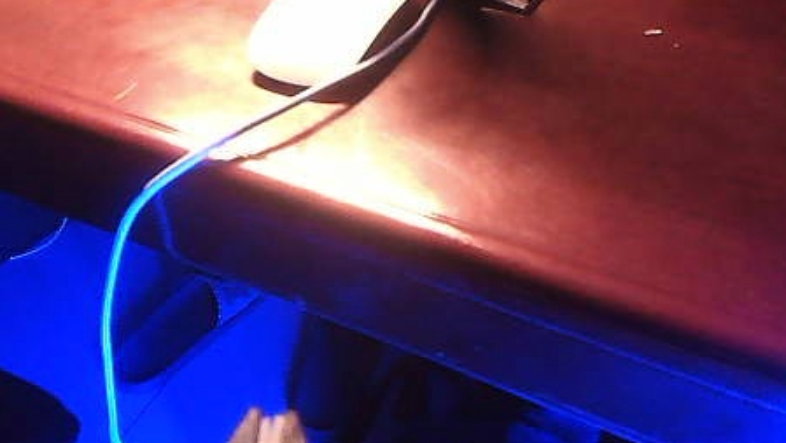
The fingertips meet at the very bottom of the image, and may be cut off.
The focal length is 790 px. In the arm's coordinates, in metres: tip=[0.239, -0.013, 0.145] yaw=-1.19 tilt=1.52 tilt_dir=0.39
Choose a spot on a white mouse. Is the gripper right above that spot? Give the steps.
White mouse: at (331, 27)
Spot straight below the gripper: below the image
Error right in the image ≈ -0.005 m
Error up in the image ≈ 0.282 m
Image right, in the arm's axes = (cos(yaw), sin(yaw)) = (cos(-1.19), sin(-1.19)) = (0.372, -0.928)
Image up, in the arm's axes = (-sin(yaw), cos(yaw)) = (0.928, 0.372)
Move = error right × image right + error up × image up = -0.005 × (0.372, -0.928) + 0.282 × (0.928, 0.372) = (0.260, 0.110) m
Target = tip + move = (0.239, -0.013) + (0.260, 0.110) = (0.499, 0.097) m
Length of the move = √(0.260² + 0.110²) = 0.282 m
Lined up (within 0.02 m)? 0.282 ≥ 0.02, so no
